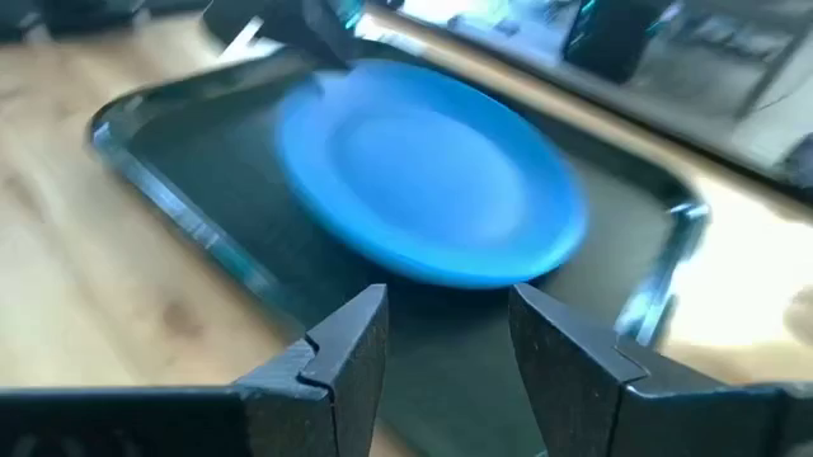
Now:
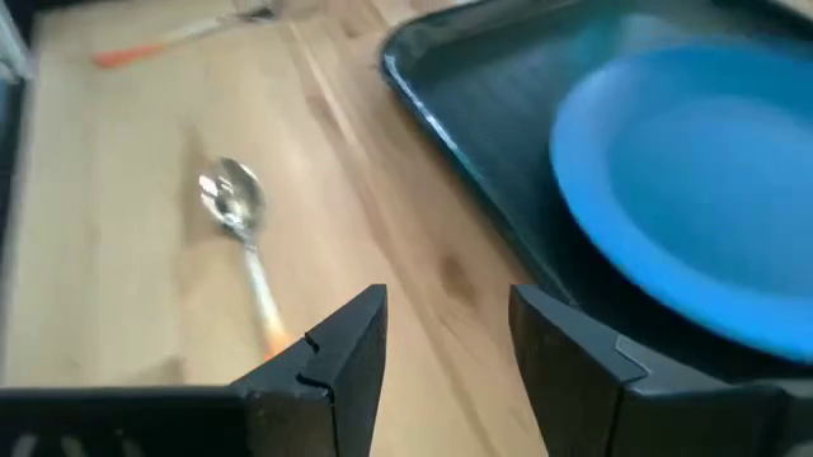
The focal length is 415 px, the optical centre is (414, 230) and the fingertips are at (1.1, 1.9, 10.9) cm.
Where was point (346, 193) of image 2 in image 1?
[43, 267]
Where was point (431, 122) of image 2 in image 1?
[154, 185]
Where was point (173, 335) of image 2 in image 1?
out of view
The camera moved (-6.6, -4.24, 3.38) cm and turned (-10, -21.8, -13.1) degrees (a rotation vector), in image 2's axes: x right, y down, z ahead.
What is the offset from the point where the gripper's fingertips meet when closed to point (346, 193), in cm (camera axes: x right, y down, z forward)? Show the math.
Match in image 1: (43, 267)
Lens distortion: small
Corrected for the turn = (43, 267) rotated by (10, 21.8, 13.1) degrees = (268, 141)
Parallax in x = 268 − 346 = -78 px
Pixels from centre = 268 − 414 = -146 px
Depth = (focal length × move right − pixels from centre × move ahead) / parallax = (415 × (-6.6) − (-146) × 3.38) / (-78) = (-2739 − (-493.48)) / (-78) = -2245.52 / (-78) = 28.8 cm
Right of the camera = (x − centre x) × depth / focal length = (346 − 414) × 28.8 / 415 = -4.7 cm
Down from the camera = (y − centre y) × depth / focal length = (193 − 230) × 28.8 / 415 = -2.6 cm
From the fingertips = (right, down, depth) − fingertips = (-4.7, -2.6, 28.8) − (1.1, 1.9, 10.9) = (-5.8, -4.5, 17.9) cm
Between the fingers? no
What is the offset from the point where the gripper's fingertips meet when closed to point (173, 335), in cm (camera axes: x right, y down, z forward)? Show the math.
Match in image 1: out of view, so can't triangulate
Depth ≈ 23.2 cm
Right of the camera ≈ -13.7 cm
Down from the camera ≈ 6.0 cm
From the fingertips = (right, down, depth) − fingertips = (-13.7, 6.0, 23.2) − (1.1, 1.9, 10.9) = (-14.8, 4.1, 12.3) cm
Between the fingers? no
